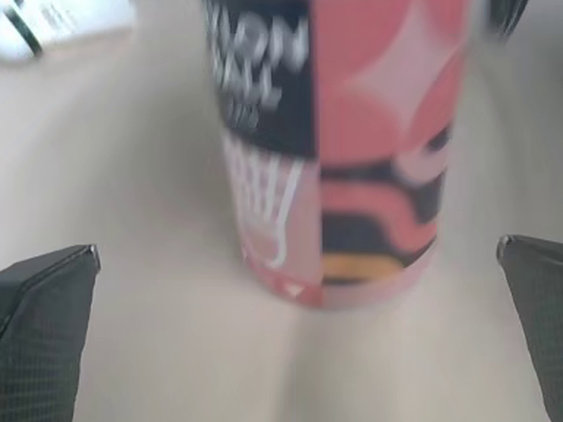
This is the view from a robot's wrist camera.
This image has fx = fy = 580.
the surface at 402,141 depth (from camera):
5.2 inches.
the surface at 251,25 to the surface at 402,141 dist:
1.7 inches.
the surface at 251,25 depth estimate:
4.6 inches.
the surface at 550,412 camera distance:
3.4 inches.
